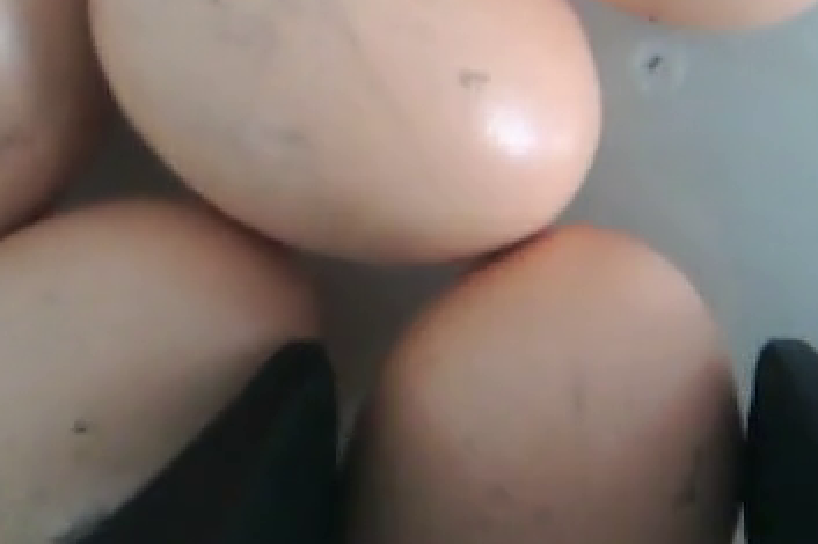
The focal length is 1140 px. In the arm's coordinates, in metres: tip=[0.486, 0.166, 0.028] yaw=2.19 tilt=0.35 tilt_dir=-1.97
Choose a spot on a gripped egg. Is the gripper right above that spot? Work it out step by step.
Gripped egg: at (545, 491)
Spot straight below the gripper: (546, 424)
Error right in the image ≈ 0.005 m
Error up in the image ≈ 0.002 m
Image right, in the arm's axes = (cos(yaw), sin(yaw)) = (cos(2.19), sin(2.19)) = (-0.580, 0.814)
Image up, in the arm's axes = (-sin(yaw), cos(yaw)) = (-0.814, -0.580)
Move = error right × image right + error up × image up = 0.005 × (-0.580, 0.814) + 0.002 × (-0.814, -0.580) = (-0.005, 0.003) m
Goal = tip + move = (0.486, 0.166) + (-0.005, 0.003) = (0.481, 0.169) m
Length of the move = √((-0.005)² + 0.003²) = 0.006 m
Lined up (within 0.02 m)? 0.006 < 0.02, so yes
